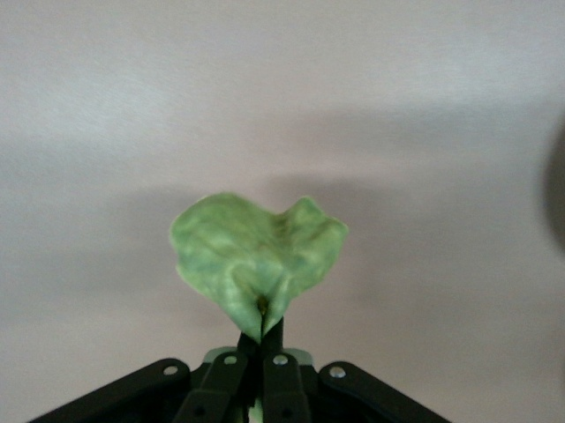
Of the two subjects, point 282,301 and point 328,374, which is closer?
point 328,374

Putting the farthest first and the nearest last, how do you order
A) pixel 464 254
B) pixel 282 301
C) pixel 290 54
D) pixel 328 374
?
pixel 464 254, pixel 290 54, pixel 282 301, pixel 328 374

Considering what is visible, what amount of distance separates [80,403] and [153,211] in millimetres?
194

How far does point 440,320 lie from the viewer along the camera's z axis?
31.4 cm

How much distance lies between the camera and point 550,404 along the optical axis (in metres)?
0.347

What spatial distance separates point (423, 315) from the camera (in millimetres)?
311

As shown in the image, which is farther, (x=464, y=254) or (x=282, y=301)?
(x=464, y=254)

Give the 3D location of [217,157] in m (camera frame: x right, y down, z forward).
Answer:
(-0.052, -0.045, 0.264)

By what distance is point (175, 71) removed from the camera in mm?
246

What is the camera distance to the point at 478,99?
10.30 inches

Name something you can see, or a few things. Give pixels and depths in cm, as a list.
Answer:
- leaf (256, 256): 15.2 cm

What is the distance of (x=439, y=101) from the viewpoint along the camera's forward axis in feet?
0.855

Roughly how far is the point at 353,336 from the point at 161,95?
0.852ft

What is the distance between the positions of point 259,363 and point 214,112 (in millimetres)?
188

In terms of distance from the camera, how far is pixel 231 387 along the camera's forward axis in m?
0.100

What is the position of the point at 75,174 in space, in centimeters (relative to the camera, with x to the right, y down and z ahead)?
(-16.2, -3.1, 26.2)

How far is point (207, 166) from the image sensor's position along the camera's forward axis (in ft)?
0.871

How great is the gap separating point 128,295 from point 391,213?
0.765ft
